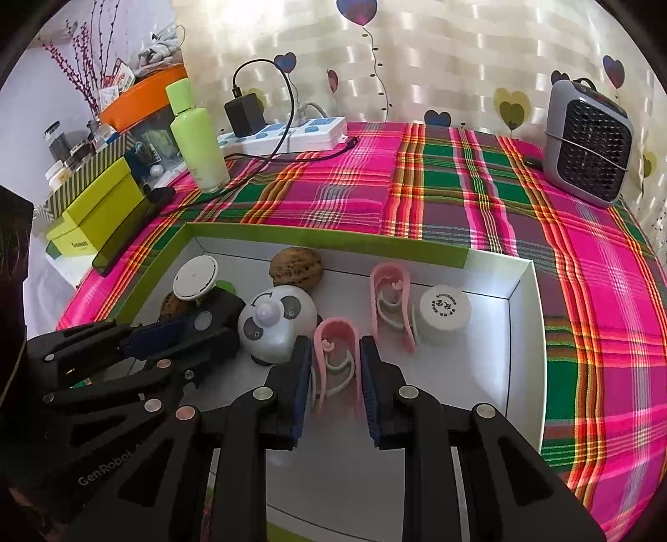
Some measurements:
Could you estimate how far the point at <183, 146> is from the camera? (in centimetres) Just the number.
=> 23.5
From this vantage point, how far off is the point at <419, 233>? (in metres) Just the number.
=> 0.175
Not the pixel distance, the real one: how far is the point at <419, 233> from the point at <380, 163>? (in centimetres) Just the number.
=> 12.2
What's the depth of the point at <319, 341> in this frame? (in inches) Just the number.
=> 4.6
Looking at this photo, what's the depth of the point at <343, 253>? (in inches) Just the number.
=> 5.8
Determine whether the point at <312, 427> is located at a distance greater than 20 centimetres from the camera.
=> no
